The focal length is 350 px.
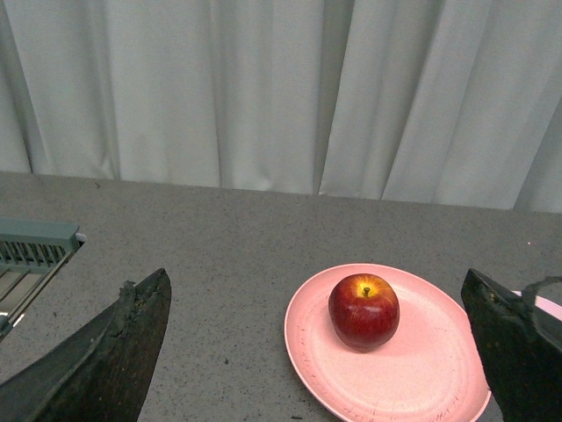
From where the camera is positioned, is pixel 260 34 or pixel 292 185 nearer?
pixel 260 34

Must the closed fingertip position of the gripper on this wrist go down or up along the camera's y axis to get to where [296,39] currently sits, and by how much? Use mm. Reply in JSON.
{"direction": "up", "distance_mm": 308}

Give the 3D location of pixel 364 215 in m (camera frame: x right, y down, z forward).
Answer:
(0.159, -0.001, 0.662)

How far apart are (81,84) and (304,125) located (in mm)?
423

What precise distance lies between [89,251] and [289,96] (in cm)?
42.3

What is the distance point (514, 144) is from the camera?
2.065 ft

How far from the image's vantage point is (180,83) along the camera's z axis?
62.4 centimetres

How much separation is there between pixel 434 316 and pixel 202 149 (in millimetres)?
504

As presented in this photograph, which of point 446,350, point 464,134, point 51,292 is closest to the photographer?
point 446,350

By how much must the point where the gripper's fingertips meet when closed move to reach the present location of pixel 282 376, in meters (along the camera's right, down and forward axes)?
(-0.008, 0.156, 0.278)

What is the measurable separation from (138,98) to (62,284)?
1.163ft

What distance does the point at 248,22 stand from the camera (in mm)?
568

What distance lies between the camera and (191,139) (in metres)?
0.69

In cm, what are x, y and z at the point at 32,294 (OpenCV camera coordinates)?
(-34.0, 10.7, 47.7)

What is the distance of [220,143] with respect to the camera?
0.70 metres

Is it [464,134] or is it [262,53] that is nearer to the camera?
[262,53]

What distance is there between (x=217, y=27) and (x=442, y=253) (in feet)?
1.73

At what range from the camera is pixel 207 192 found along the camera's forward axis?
71.1 cm

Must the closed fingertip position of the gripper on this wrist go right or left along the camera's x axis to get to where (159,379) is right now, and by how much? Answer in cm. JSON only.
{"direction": "left", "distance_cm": 14.0}

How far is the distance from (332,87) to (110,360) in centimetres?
62.3

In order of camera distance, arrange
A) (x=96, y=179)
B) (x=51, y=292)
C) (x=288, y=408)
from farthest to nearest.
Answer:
(x=96, y=179)
(x=51, y=292)
(x=288, y=408)

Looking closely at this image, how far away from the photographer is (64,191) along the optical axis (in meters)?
0.70

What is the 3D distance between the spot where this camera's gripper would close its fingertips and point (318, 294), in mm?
370

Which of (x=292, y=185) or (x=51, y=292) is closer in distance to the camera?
(x=51, y=292)

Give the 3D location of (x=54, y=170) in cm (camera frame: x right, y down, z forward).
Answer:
(-48.2, -9.9, 74.3)

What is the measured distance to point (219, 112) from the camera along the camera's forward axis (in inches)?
26.08

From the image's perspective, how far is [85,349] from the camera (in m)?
0.07
